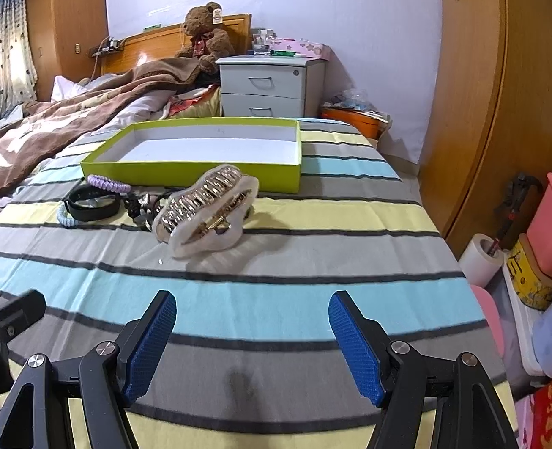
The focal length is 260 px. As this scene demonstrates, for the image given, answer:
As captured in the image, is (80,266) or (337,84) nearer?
(80,266)

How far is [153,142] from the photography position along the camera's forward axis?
1.232ft

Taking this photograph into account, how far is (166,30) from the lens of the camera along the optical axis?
1295 millimetres

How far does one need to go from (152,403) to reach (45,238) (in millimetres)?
217

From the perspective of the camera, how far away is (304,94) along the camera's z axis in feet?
3.167

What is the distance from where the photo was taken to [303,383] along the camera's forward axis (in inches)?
4.99

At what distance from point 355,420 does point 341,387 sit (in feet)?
0.074

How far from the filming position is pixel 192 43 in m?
1.105

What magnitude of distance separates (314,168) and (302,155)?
0.037 meters

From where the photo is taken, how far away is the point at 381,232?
8.95 inches

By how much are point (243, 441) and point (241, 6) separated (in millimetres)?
1765

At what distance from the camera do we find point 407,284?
182 millimetres

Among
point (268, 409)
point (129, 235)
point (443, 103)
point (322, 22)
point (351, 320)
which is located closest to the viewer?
point (351, 320)

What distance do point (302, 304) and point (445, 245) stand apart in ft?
0.523

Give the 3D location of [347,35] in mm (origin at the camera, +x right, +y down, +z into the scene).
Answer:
(410, -1002, 1087)

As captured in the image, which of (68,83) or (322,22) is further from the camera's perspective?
(68,83)

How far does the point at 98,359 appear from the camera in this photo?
5.9 centimetres

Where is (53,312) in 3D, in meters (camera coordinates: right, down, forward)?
(-0.170, 0.069, 0.137)

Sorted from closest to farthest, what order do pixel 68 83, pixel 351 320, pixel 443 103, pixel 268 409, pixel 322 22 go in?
pixel 351 320, pixel 268 409, pixel 443 103, pixel 322 22, pixel 68 83

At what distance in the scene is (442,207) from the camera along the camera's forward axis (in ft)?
2.554

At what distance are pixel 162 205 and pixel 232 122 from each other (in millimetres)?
197

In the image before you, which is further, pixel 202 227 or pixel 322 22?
pixel 322 22

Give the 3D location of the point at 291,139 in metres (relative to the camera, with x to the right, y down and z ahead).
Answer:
(0.024, -0.126, 0.375)
